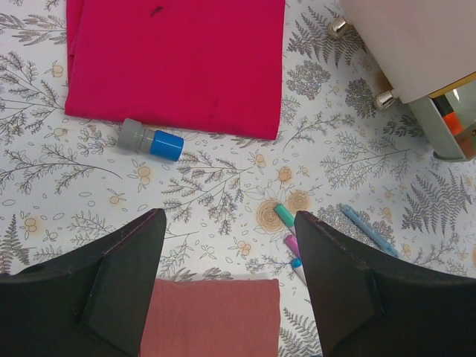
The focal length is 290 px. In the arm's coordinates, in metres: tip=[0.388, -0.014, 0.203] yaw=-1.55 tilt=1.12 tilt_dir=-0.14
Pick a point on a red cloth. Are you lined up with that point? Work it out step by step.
Red cloth: pixel (194, 65)
Spot straight below the gripper: (178, 232)
Offset right in the picture ≈ 0.006 m
Offset up in the picture ≈ 0.191 m
Picture right, in the arm's axes = (cos(yaw), sin(yaw)) = (cos(-1.55), sin(-1.55)) = (0.021, -1.000)
Picture up, in the arm's axes = (-sin(yaw), cos(yaw)) = (1.000, 0.021)
Move = offset right × picture right + offset up × picture up = 0.006 × (0.021, -1.000) + 0.191 × (1.000, 0.021) = (0.191, -0.002) m
New position = tip + move = (0.388, -0.014) + (0.191, -0.002) = (0.579, -0.016) m
Length of the move = √(0.191² + (-0.002)²) = 0.191 m
Lined up (within 0.02 m)? 0.191 ≥ 0.02, so no
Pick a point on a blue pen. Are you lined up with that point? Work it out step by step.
Blue pen: pixel (347, 210)
Spot straight below the gripper: (178, 232)
Offset right in the picture ≈ 0.219 m
Offset up in the picture ≈ 0.032 m
Picture right, in the arm's axes = (cos(yaw), sin(yaw)) = (cos(-1.55), sin(-1.55)) = (0.021, -1.000)
Picture up, in the arm's axes = (-sin(yaw), cos(yaw)) = (1.000, 0.021)
Move = offset right × picture right + offset up × picture up = 0.219 × (0.021, -1.000) + 0.032 × (1.000, 0.021) = (0.037, -0.218) m
New position = tip + move = (0.388, -0.014) + (0.037, -0.218) = (0.425, -0.232) m
Length of the move = √(0.037² + (-0.218)²) = 0.221 m
Lined up (within 0.02 m)? 0.221 ≥ 0.02, so no
